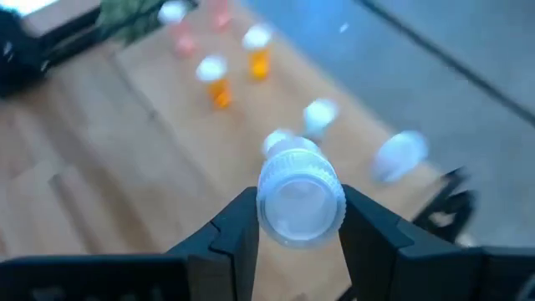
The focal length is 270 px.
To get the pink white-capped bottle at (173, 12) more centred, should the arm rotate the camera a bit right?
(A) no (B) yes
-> A
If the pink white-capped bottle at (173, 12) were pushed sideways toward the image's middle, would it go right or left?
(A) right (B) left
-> A
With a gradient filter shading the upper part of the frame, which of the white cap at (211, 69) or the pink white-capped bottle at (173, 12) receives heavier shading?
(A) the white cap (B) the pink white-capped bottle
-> B
